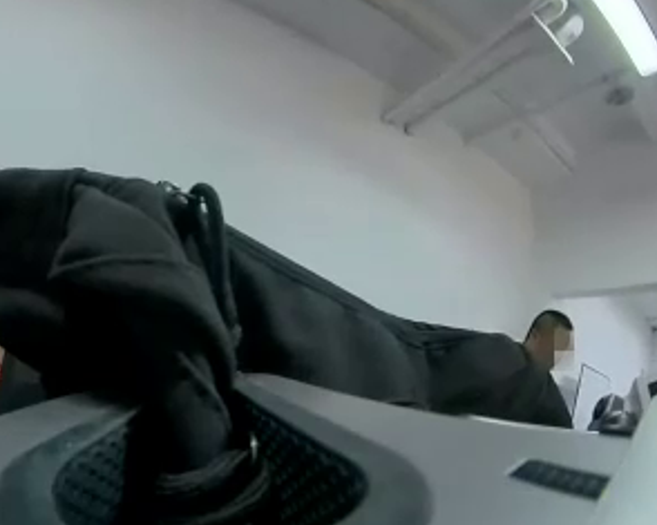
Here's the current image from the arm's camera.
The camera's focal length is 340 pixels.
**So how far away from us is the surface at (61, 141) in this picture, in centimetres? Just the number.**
114.1

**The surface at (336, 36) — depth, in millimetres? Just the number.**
1951

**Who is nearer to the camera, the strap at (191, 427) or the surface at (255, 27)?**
strap at (191, 427)

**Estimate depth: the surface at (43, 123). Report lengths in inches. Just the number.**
42.9

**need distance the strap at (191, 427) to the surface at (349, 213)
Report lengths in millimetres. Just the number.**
1942

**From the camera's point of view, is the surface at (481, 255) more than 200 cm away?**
Yes

